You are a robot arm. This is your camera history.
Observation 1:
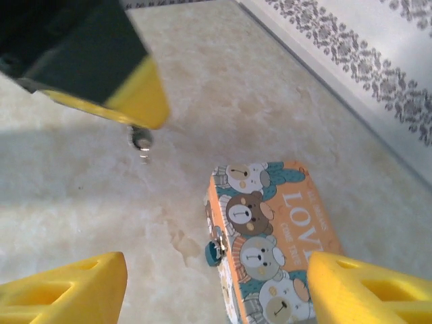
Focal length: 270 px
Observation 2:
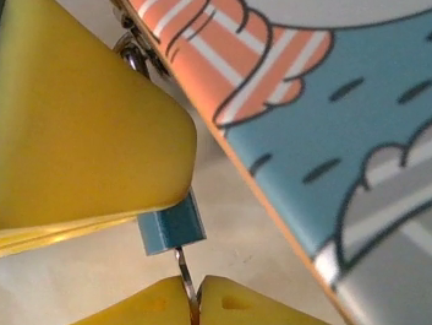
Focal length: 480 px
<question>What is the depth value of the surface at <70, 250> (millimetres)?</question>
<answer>128 mm from the camera.</answer>
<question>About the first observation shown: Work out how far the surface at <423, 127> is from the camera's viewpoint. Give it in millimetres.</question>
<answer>The camera is 483 mm from the surface at <423, 127>.</answer>
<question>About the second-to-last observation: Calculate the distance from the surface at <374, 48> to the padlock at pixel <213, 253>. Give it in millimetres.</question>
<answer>approx 489 mm</answer>
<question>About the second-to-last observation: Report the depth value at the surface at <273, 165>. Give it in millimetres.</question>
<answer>Roughly 337 mm from the viewpoint.</answer>
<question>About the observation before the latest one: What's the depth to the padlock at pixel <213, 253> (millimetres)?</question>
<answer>About 309 mm from the camera.</answer>
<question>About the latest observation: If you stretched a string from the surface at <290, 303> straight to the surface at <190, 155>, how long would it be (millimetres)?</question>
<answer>About 44 mm apart.</answer>
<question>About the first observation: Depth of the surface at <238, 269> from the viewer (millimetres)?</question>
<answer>Depth: 257 mm.</answer>
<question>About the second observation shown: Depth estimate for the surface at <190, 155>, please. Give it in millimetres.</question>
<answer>Approximately 86 mm.</answer>
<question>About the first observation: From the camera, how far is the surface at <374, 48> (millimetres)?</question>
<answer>Somewhere near 504 mm.</answer>
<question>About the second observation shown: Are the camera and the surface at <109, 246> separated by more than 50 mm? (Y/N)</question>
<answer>Y</answer>
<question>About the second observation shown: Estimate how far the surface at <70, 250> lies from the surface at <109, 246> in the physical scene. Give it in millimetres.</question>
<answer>Best guess: 12 mm.</answer>
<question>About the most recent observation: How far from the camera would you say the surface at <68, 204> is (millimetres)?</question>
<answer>The depth is 65 mm.</answer>
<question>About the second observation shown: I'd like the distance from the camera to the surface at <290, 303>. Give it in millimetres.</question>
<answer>108 mm.</answer>
